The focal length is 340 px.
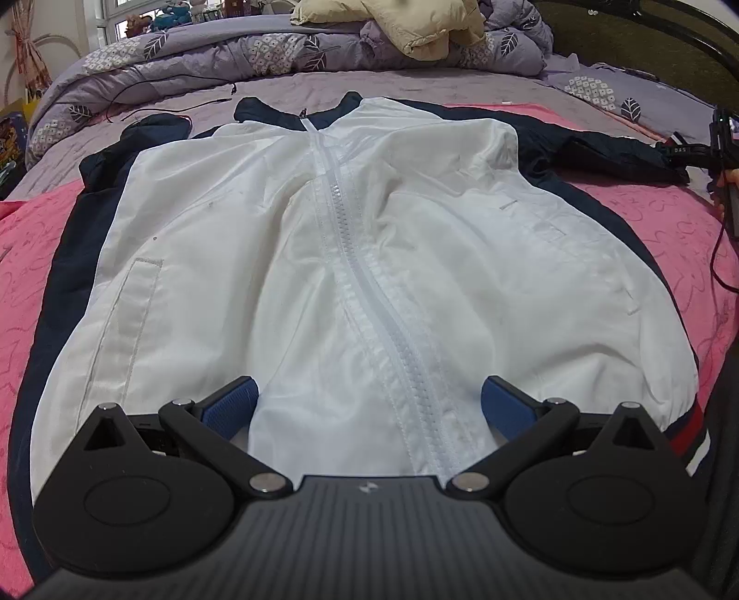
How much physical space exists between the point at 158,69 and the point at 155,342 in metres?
0.946

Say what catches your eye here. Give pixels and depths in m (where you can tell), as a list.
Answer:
- crumpled lilac duvet [276,50]: 0.717 m
- cream garment [415,27]: 0.668 m
- zipper [369,295]
- pink blanket [27,276]
- white jacket [287,258]: 0.185 m

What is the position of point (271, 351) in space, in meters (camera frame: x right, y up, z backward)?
(-0.043, -0.022, -0.144)

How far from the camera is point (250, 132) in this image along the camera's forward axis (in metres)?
0.357

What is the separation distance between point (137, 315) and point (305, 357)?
9.4 centimetres

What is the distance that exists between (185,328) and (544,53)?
1.417 metres

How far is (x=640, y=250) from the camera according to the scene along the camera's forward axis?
20.5cm

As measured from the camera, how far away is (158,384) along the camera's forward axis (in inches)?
4.87

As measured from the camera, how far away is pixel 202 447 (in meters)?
0.069

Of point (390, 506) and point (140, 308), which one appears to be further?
point (140, 308)

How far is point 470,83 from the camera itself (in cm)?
74.6

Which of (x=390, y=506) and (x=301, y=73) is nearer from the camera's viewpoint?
(x=390, y=506)

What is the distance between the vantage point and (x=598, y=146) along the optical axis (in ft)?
1.063

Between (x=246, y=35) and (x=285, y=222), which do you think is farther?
(x=246, y=35)

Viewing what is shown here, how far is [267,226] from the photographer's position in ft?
0.662

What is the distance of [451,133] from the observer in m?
0.272

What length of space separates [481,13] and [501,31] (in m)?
0.094

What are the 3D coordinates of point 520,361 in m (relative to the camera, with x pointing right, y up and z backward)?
(0.065, -0.027, -0.139)
